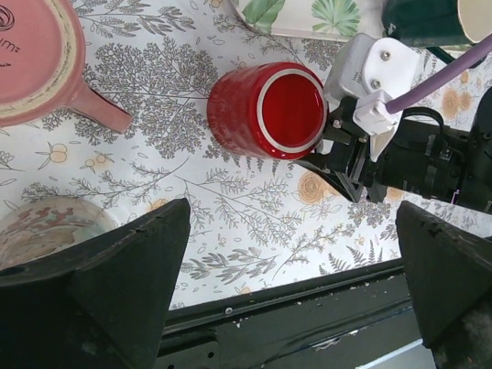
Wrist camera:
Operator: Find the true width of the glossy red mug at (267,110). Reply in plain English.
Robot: Maybe 7.5cm.
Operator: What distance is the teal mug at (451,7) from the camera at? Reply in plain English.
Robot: Roughly 36.1cm.
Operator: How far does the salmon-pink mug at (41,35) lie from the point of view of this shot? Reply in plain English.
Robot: It's 17.4cm away.
